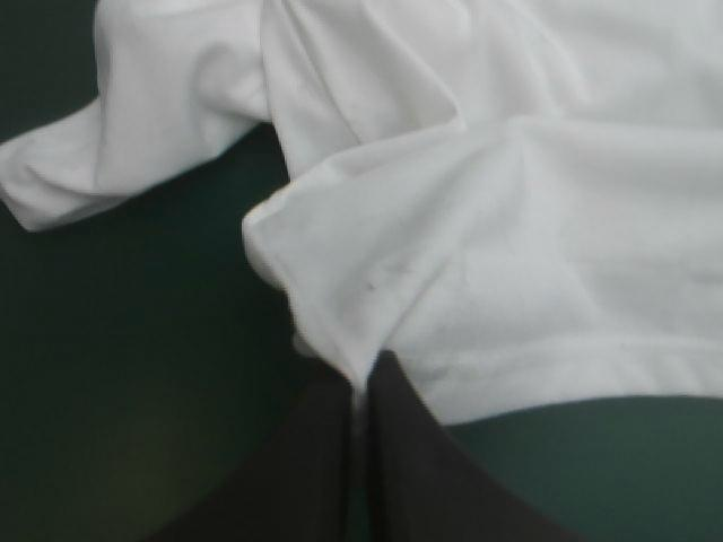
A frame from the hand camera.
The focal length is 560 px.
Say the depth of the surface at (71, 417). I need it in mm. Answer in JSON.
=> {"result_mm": 231}
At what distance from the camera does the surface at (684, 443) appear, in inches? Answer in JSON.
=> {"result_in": 8.1}
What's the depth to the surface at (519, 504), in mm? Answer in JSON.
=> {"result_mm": 66}
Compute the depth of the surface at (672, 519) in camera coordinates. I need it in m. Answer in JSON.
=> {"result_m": 0.204}
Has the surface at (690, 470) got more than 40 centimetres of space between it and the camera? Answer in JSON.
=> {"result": false}
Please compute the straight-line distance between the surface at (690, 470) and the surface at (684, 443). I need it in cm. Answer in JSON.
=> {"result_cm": 1.0}
